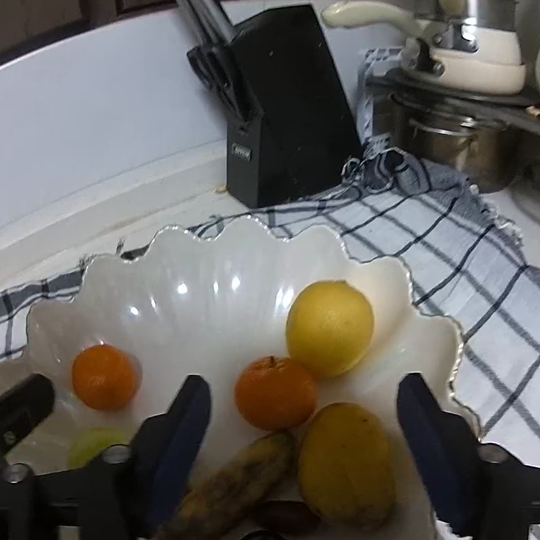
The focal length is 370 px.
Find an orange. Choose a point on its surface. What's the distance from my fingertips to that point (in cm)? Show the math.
Where the fingertips would meet: pixel (305, 385), depth ≈ 12.9 cm
Orange: pixel (275, 391), depth ≈ 19.5 cm
Forward = object depth - fingertip depth = 19.5 - 12.9 = 6.6 cm
Right of the fingertips ≈ -1.6 cm
Down from the fingertips ≈ 2.2 cm
Total distance = √(forward² + right² + down²) = √(6.6² + (-1.6)² + 2.2²) = 7.1 cm
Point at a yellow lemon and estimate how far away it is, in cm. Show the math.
Location: (329, 328)
Opposite edges: (294, 299), (364, 355)
Apparent span = √((364 - 294)² + (355 - 299)²) = 90 px
True span ≈ 5.4 cm
Depth = focal length · true span / apparent span = 370 · 5.4 / 90 = 22.2 cm
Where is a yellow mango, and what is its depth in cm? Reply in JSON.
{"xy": [347, 465], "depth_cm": 15.7}
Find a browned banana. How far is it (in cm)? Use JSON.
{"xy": [232, 489], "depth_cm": 16.2}
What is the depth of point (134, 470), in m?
0.071
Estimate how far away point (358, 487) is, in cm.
14.8
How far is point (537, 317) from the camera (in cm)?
26.8
